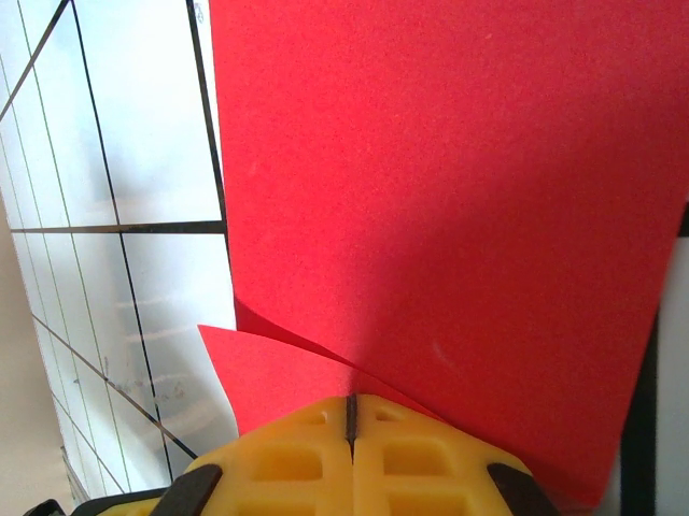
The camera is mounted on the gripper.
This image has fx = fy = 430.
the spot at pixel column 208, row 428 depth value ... 16.5 cm
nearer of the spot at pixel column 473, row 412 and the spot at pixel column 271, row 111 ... the spot at pixel column 473, row 412
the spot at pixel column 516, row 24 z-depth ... 5.5 cm
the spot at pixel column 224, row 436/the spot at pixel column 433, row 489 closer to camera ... the spot at pixel column 433, row 489
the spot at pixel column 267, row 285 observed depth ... 11.1 cm
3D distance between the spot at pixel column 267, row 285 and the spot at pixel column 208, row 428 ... 8.7 cm
